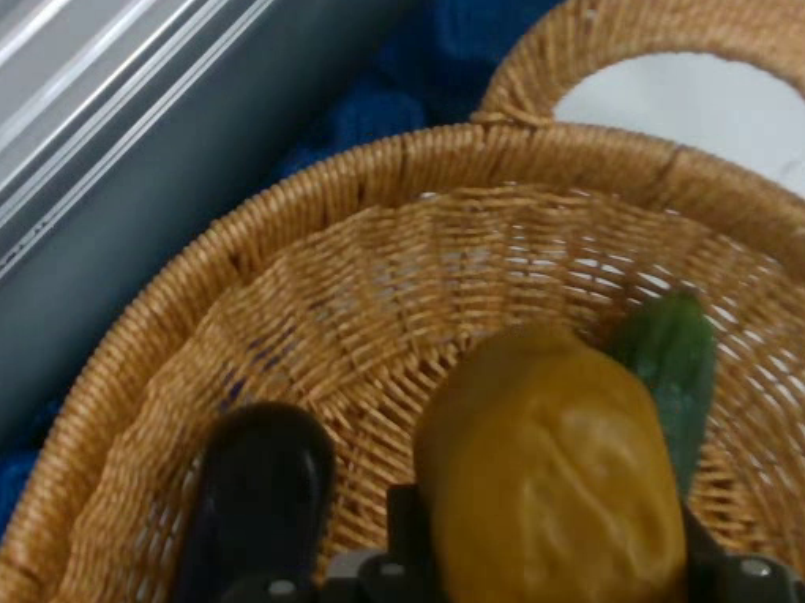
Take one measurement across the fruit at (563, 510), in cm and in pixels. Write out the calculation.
Real span ≈ 4.0 cm
Opposite edges: (433, 539), (677, 485)
Apparent span = √((677 - 433)² + (539 - 485)²) = 250 px
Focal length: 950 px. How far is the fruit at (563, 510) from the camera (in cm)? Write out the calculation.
Distance from the camera = focal length · real span / apparent span = 950 · 4.0 / 250 = 15.2 cm
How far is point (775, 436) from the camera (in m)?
0.293
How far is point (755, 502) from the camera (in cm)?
29.8
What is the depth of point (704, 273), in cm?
27.7
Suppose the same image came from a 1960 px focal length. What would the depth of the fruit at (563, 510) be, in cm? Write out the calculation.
Distance from the camera = focal length · real span / apparent span = 1960 · 4.0 / 250 = 31.4 cm
